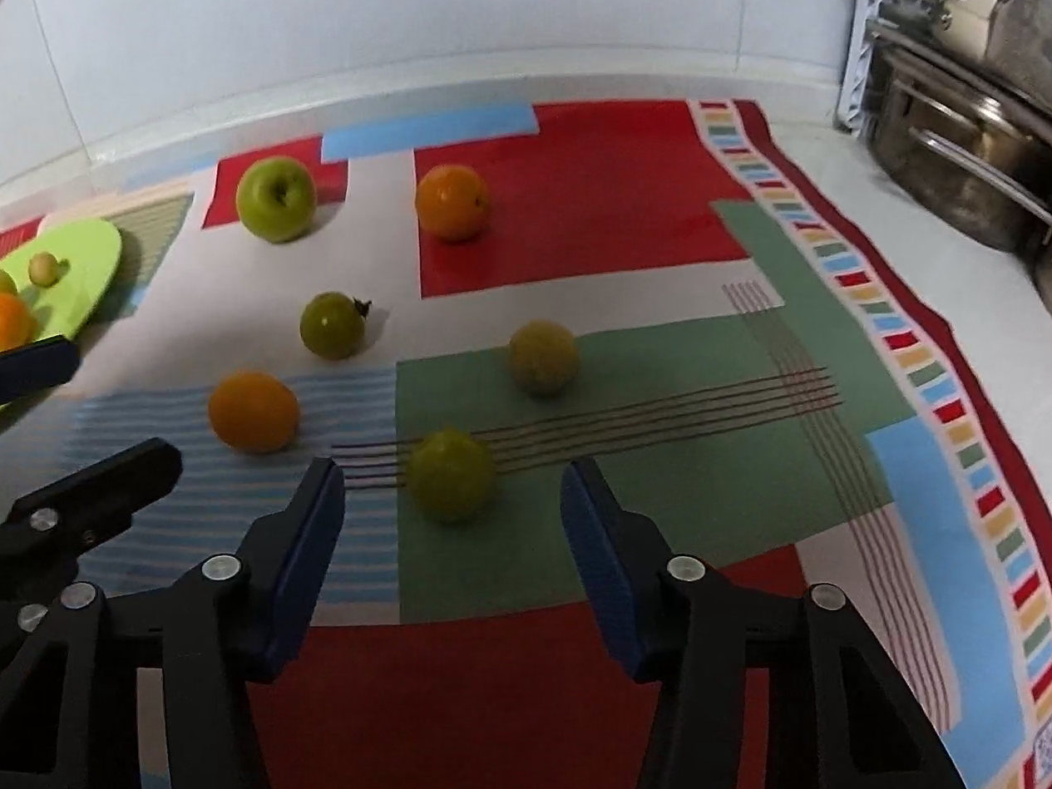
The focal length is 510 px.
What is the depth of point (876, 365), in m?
0.18
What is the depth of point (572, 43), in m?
0.35
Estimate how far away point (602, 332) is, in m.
0.22
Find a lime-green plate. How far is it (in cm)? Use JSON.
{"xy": [86, 249], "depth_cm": 30.7}
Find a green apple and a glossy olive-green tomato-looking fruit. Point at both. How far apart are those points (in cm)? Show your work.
Green apple: pixel (276, 192), depth ~ 27.0 cm
Glossy olive-green tomato-looking fruit: pixel (331, 319), depth ~ 21.0 cm
Gap in the image plane ~ 8.8 cm
Depth gap = 27.0 - 21.0 = 6.0 cm
Distance = sqrt(gap in the image plane**2 + depth gap**2) = sqrt(8.8**2 + 6.0**2) = 10.7 cm
